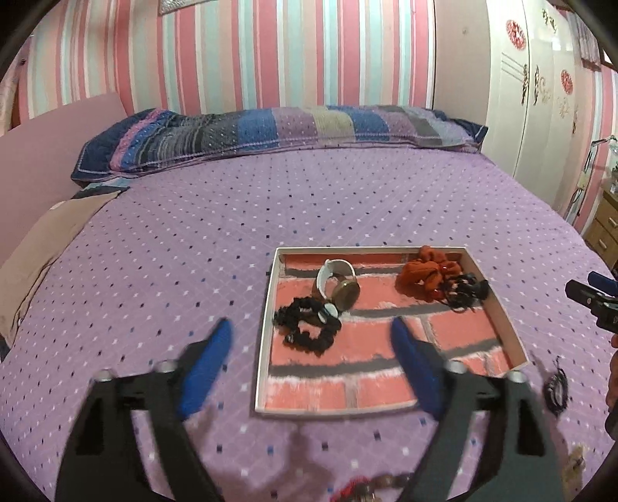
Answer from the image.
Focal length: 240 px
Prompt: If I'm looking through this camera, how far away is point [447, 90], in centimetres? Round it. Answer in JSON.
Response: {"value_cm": 115}

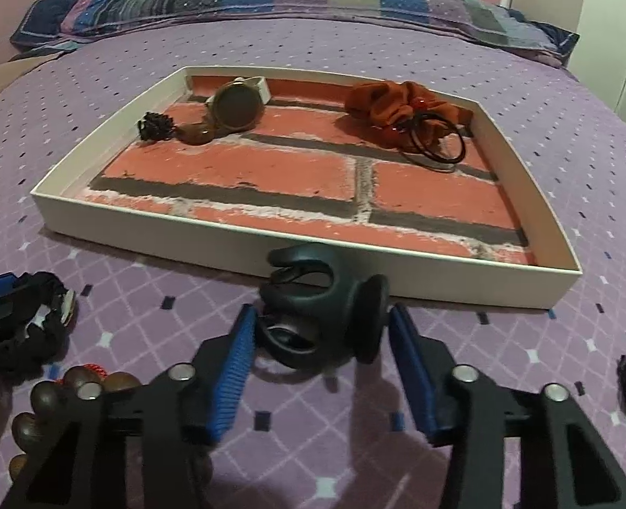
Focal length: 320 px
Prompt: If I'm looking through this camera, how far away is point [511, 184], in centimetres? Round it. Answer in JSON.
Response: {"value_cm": 22}

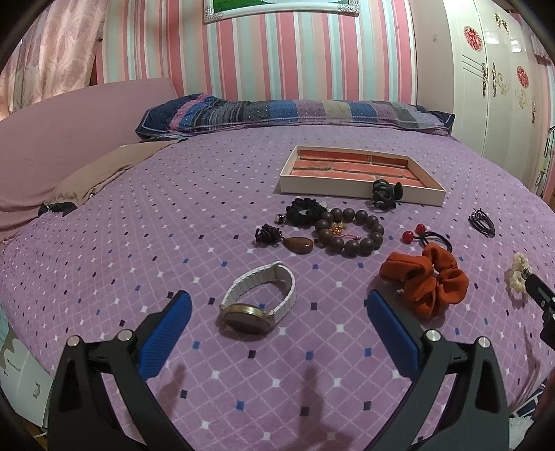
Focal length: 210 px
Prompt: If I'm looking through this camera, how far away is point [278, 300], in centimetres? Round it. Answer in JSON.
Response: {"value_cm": 21}

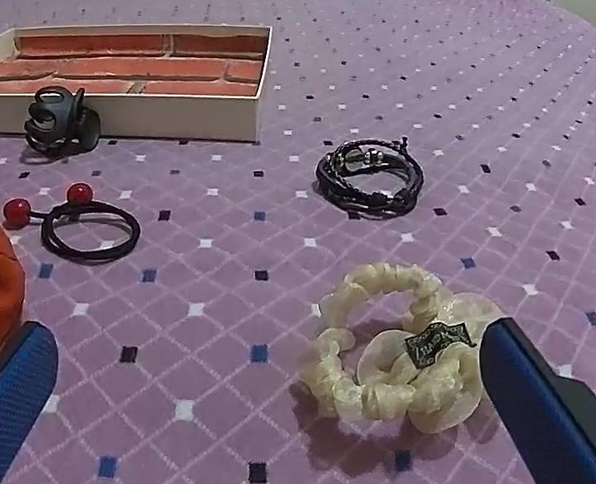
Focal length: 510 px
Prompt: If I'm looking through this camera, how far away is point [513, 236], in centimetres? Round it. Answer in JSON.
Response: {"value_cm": 28}

